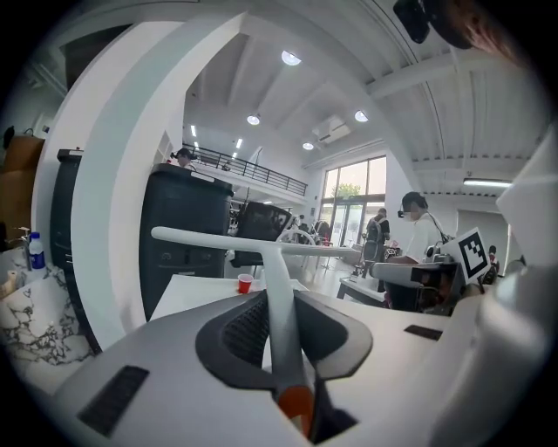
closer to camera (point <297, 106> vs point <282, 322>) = point <282, 322>
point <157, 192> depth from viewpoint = 0.53 meters
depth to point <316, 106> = 3.87 meters
